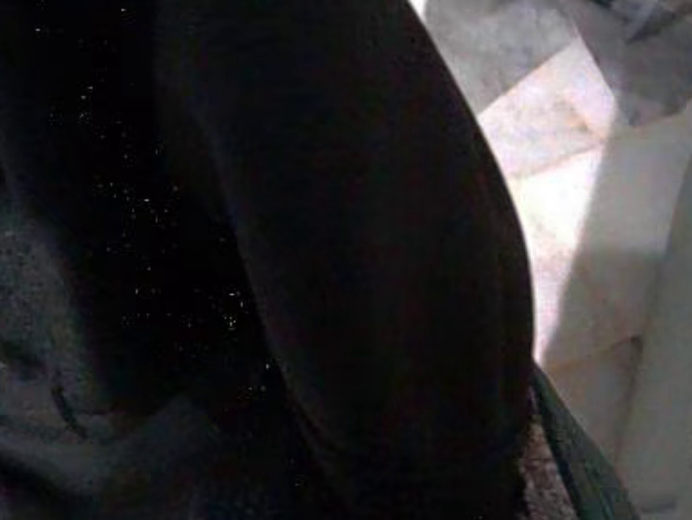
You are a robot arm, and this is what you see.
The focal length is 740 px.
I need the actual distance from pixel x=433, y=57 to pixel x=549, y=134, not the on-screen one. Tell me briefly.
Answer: 36.3 inches
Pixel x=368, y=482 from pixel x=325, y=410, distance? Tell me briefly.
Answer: approx 0.3 inches
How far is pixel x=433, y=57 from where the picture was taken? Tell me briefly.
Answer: Depth: 2.5 inches.
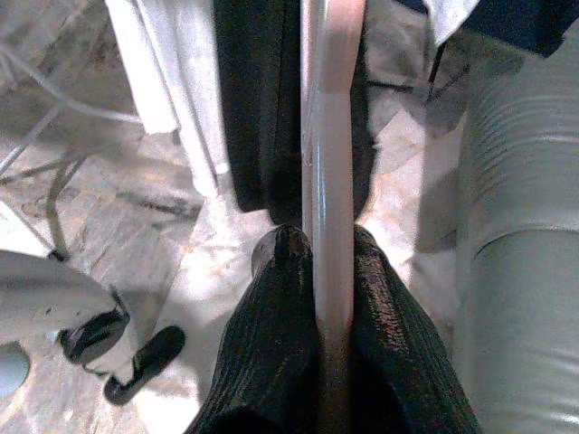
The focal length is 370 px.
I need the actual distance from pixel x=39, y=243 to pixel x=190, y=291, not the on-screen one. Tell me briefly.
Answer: 15.7 inches
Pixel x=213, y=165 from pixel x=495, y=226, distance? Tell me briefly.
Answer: approx 26.5 inches
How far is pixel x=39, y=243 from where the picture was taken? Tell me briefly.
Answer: Depth: 35.6 inches.
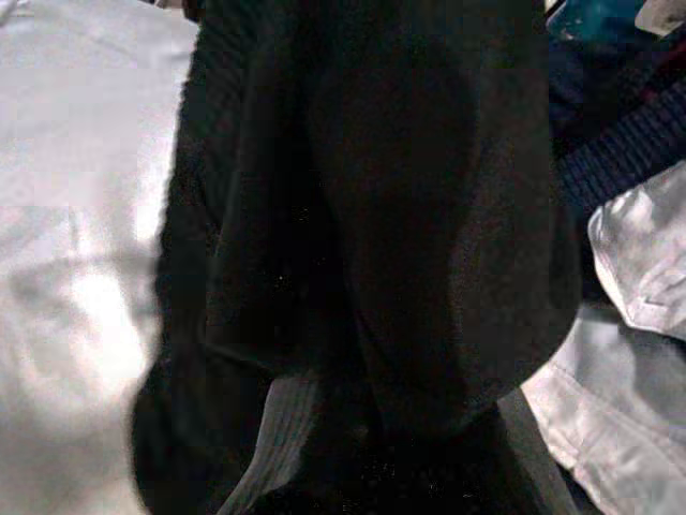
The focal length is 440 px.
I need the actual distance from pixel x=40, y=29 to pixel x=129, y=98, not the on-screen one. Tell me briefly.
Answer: 2.3 inches
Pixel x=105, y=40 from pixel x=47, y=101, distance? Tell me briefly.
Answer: approx 1.9 inches
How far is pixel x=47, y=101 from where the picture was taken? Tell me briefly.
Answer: Depth: 9.6 inches.
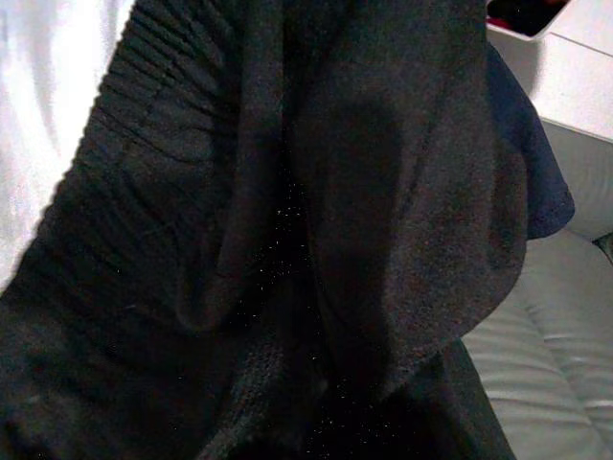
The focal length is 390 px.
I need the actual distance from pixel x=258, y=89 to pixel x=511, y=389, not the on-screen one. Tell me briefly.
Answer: 18.6 inches
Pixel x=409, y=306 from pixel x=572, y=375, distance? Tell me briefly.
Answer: approx 22.2 inches
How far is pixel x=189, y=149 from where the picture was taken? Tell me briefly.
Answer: Depth: 3.1 inches.
